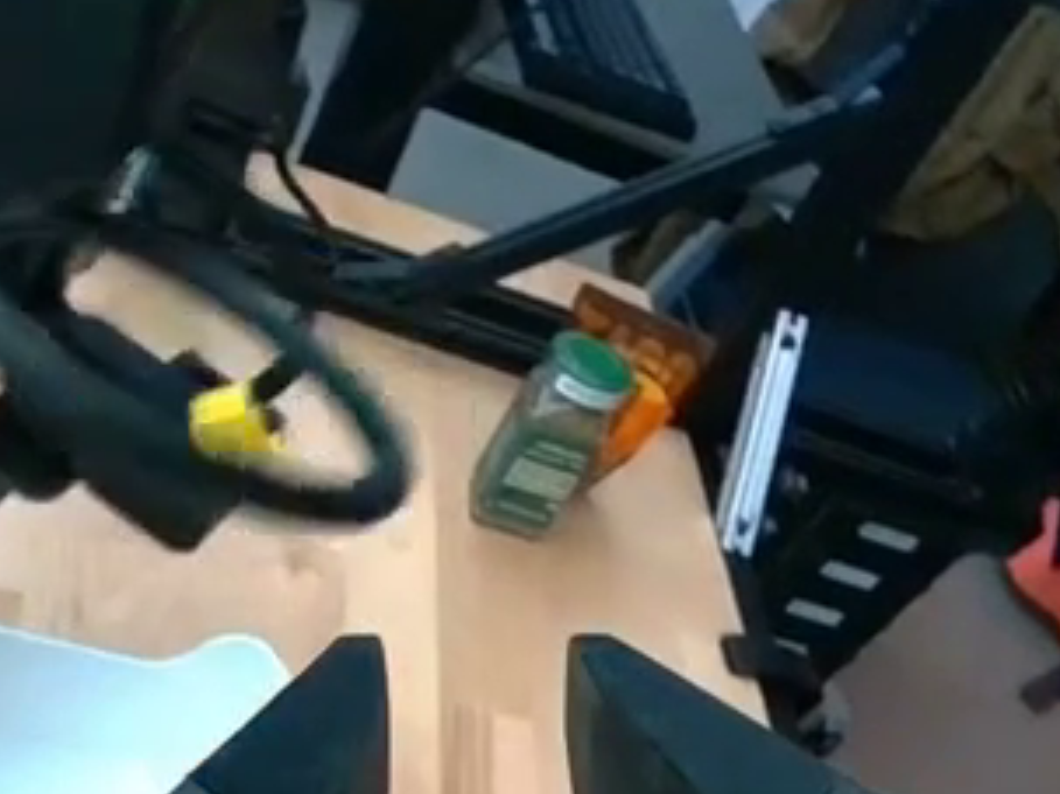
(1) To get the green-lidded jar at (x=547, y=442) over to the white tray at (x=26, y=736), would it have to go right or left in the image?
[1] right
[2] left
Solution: [2] left
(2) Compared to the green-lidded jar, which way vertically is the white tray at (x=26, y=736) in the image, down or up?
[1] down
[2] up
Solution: [1] down
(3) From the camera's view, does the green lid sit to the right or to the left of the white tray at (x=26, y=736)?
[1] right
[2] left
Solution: [1] right
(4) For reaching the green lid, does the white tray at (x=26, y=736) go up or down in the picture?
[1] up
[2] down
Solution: [1] up
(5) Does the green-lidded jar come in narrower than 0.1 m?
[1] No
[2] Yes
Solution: [2] Yes
